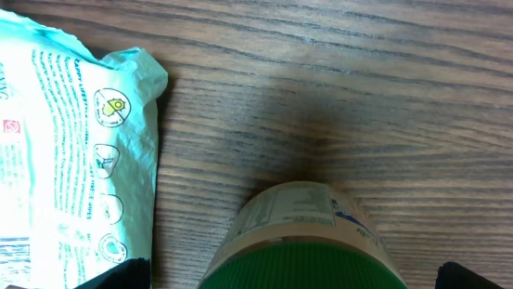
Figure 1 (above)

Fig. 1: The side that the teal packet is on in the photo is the left.
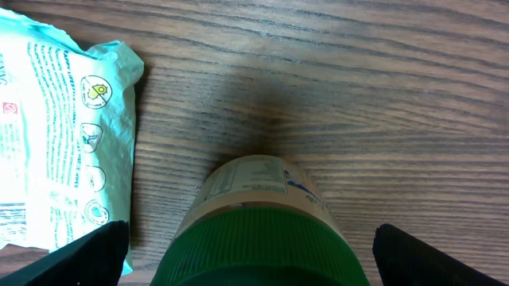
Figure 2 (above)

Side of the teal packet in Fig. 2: left.
